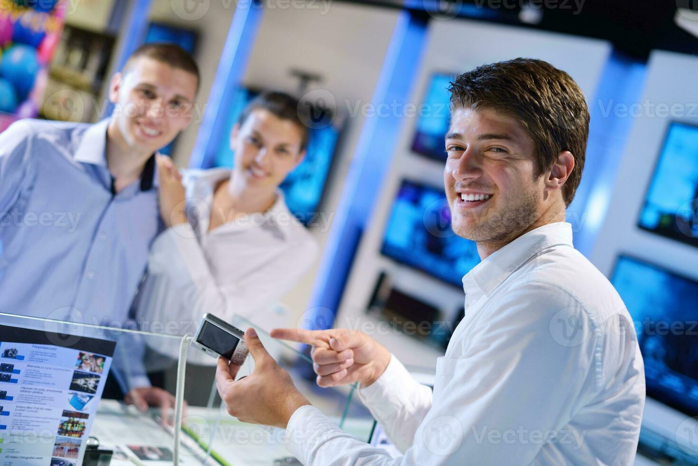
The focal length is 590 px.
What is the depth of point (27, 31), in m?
4.066
